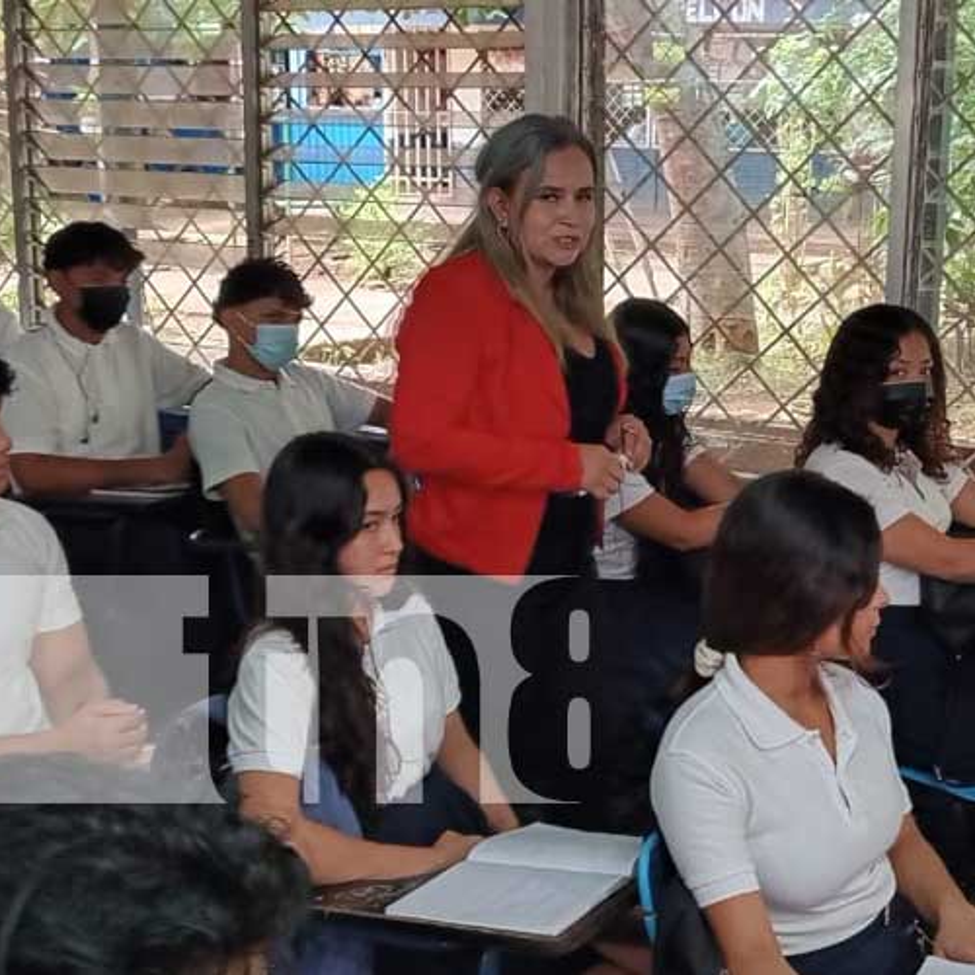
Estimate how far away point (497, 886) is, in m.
1.790
